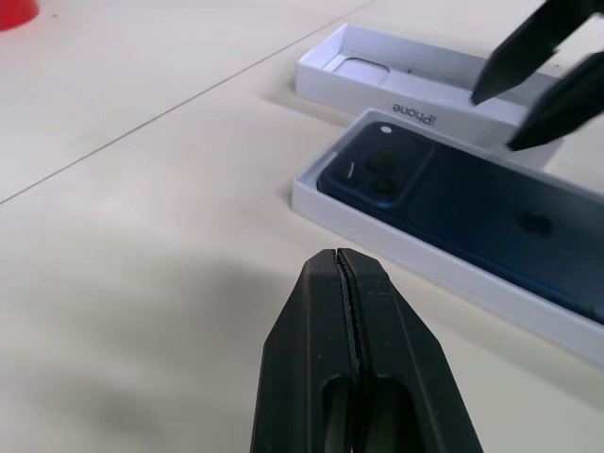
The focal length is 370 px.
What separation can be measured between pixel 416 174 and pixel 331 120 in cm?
10.2

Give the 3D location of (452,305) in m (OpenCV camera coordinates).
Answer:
(0.067, 0.035, 0.165)

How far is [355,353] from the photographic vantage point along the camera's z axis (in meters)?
0.061

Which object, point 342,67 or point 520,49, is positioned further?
point 342,67

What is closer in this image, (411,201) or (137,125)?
(411,201)

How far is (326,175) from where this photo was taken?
0.185 metres

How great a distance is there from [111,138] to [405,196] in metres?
0.190

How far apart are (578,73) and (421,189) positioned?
87 mm

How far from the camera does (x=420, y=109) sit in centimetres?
23.5

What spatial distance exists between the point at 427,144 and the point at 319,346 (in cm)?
17.1

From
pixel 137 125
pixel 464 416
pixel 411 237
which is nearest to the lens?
pixel 464 416

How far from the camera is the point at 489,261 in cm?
15.0

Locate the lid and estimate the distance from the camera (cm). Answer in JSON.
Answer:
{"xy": [405, 73], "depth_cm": 31.7}

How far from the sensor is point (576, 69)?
6.62 inches

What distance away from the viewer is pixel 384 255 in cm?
17.6

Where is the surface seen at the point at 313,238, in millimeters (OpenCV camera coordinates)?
(6, 5, 187)

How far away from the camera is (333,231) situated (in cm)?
18.7

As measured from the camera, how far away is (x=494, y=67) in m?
0.215
